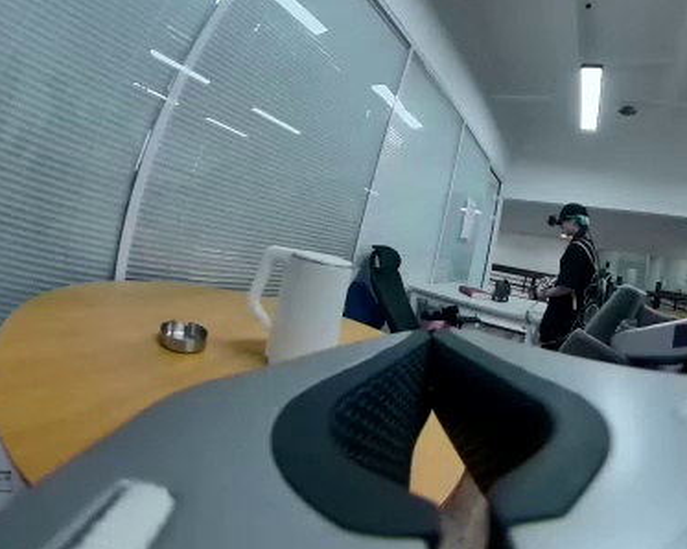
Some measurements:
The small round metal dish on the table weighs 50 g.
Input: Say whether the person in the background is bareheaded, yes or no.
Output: No, they're wearing a cap.
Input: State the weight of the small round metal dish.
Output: The small round metal dish weighs 50 g.
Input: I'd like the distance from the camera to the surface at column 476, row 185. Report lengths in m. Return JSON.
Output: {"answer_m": 2.71}
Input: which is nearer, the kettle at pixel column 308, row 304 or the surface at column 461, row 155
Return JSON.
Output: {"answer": "kettle at pixel column 308, row 304"}
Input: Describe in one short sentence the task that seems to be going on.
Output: A gripper seems to be getting ready to handle items on a table.
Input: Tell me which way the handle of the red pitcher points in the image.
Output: The pitcher is white; its handle points left.
